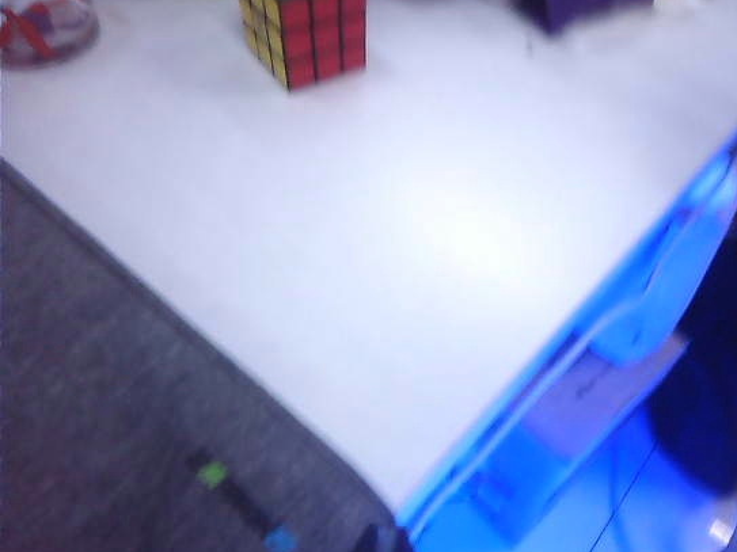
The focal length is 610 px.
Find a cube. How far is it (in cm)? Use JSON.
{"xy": [303, 8], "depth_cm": 35.3}
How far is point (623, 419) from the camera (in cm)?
76.5
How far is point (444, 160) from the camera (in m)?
0.358
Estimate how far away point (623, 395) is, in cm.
74.4
